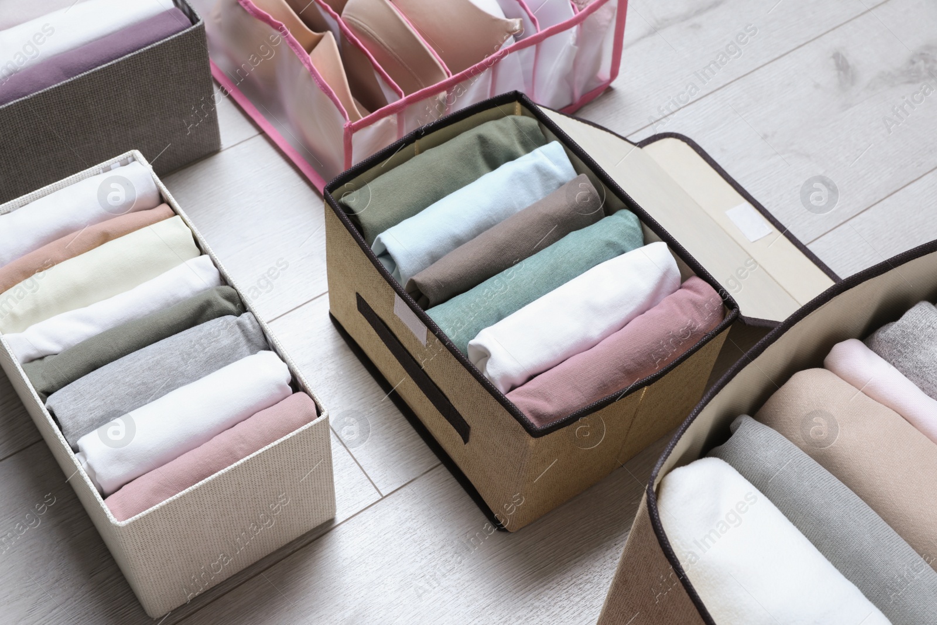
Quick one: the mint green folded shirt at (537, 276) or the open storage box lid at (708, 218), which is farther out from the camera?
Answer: the open storage box lid
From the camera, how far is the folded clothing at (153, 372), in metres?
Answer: 1.026m
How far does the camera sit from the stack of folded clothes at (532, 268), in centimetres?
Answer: 108.9cm
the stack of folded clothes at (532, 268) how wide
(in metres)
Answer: 0.155m
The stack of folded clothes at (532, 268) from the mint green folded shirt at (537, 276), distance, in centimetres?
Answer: 0.8cm
